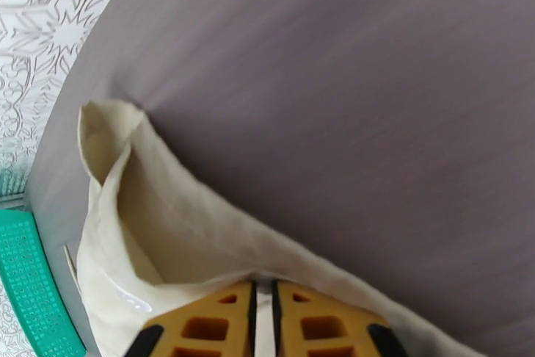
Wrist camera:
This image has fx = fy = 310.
How far do I need to slide sideways to line up with the cream-beige soft cloth garment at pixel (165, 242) in m?

left 0.046 m

What forward advance puts the fingertips level with the cream-beige soft cloth garment in m?

about 0.026 m

